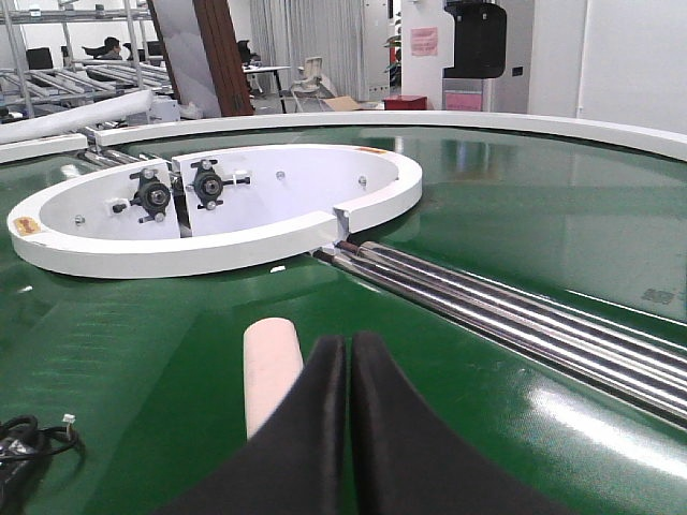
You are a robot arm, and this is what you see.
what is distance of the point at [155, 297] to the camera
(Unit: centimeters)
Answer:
It's 57.3 cm away.
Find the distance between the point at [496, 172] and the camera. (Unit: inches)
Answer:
I'd say 40.0 in.
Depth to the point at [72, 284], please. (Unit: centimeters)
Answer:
I'd say 61.3 cm.
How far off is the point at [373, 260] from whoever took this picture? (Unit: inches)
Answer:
25.2 in or so.
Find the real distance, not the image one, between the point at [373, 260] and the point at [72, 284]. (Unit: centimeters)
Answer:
It's about 35.0 cm.
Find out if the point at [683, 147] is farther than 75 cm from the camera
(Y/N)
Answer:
Y
